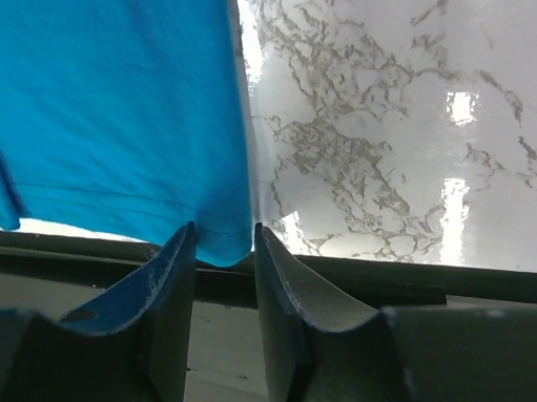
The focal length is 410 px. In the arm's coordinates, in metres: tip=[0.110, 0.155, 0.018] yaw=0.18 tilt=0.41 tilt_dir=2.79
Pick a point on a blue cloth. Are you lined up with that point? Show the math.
Blue cloth: pixel (82, 36)
Going straight down, the gripper lands at: (227, 227)
Error right in the picture ≈ -0.049 m
Error up in the picture ≈ 0.064 m
Picture right, in the arm's axes = (cos(yaw), sin(yaw)) = (cos(0.18), sin(0.18)) = (0.984, 0.179)
Picture up, in the arm's axes = (-sin(yaw), cos(yaw)) = (-0.179, 0.984)
Move = error right × picture right + error up × picture up = -0.049 × (0.984, 0.179) + 0.064 × (-0.179, 0.984) = (-0.060, 0.054) m
New position = tip + move = (0.110, 0.155) + (-0.060, 0.054) = (0.050, 0.209) m
Length of the move = √((-0.060)² + 0.054²) = 0.081 m
Lined up (within 0.02 m)? 0.081 ≥ 0.02, so no
